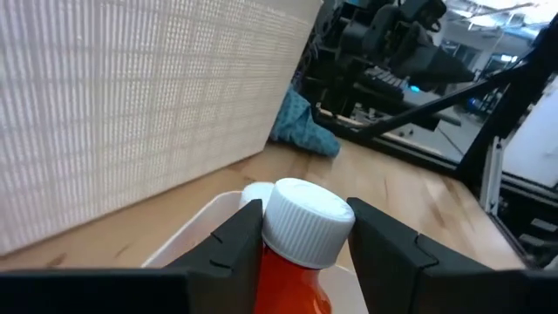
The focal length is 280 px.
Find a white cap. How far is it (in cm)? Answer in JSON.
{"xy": [309, 217], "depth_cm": 8.4}
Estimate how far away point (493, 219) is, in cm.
45.8
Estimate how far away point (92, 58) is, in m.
0.164
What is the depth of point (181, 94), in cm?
23.6
